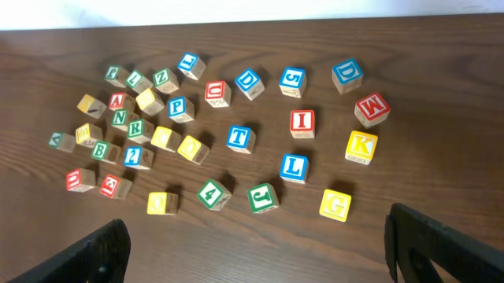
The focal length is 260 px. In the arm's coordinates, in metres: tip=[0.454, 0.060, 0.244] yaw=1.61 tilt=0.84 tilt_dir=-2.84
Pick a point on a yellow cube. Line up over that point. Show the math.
Yellow cube: at (335, 207)
Spot straight below the gripper: (306, 239)
Error right in the picture ≈ 0.037 m
Error up in the picture ≈ 0.034 m
Picture right, in the arm's axes = (cos(yaw), sin(yaw)) = (cos(1.61), sin(1.61)) = (-0.039, 0.999)
Picture up, in the arm's axes = (-sin(yaw), cos(yaw)) = (-0.999, -0.039)
Move = error right × picture right + error up × picture up = 0.037 × (-0.039, 0.999) + 0.034 × (-0.999, -0.039) = (-0.035, 0.036) m
New position = tip + move = (0.454, 0.060) + (-0.035, 0.036) = (0.419, 0.096) m
Distance to move = √((-0.035)² + 0.036²) = 0.050 m
Lined up to begin with (within 0.02 m)? 0.050 ≥ 0.02, so no
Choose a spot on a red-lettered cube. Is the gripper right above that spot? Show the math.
Red-lettered cube: at (81, 178)
Spot straight below the gripper: (306, 239)
Error right in the picture ≈ -0.359 m
Error up in the picture ≈ 0.092 m
Picture right, in the arm's axes = (cos(yaw), sin(yaw)) = (cos(1.61), sin(1.61)) = (-0.039, 0.999)
Picture up, in the arm's axes = (-sin(yaw), cos(yaw)) = (-0.999, -0.039)
Move = error right × picture right + error up × picture up = -0.359 × (-0.039, 0.999) + 0.092 × (-0.999, -0.039) = (-0.078, -0.362) m
New position = tip + move = (0.454, 0.060) + (-0.078, -0.362) = (0.376, -0.302) m
Distance to move = √((-0.078)² + (-0.362)²) = 0.370 m
Lined up (within 0.02 m)? 0.370 ≥ 0.02, so no
